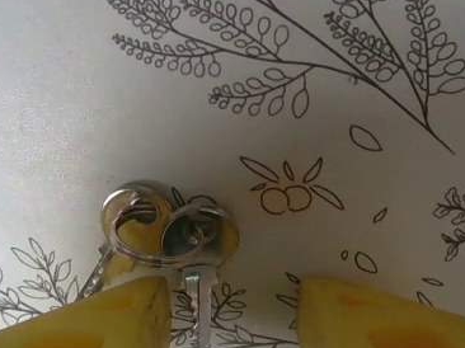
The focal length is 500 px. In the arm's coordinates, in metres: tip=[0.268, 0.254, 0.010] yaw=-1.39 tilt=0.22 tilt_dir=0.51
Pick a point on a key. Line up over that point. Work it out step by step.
Key: pixel (193, 224)
Spot straight below the gripper: (236, 297)
Gap right in the image ≈ -0.007 m
Gap up in the image ≈ 0.017 m
Image right, in the arm's axes = (cos(yaw), sin(yaw)) = (cos(-1.39), sin(-1.39)) = (0.180, -0.984)
Image up, in the arm's axes = (-sin(yaw), cos(yaw)) = (0.984, 0.180)
Move = gap right × image right + gap up × image up = -0.007 × (0.180, -0.984) + 0.017 × (0.984, 0.180) = (0.015, 0.010) m
Target = tip + move = (0.268, 0.254) + (0.015, 0.010) = (0.283, 0.264) m
Length of the move = √(0.015² + 0.010²) = 0.018 m
Already lined up (within 0.02 m)? 0.018 < 0.02, so yes
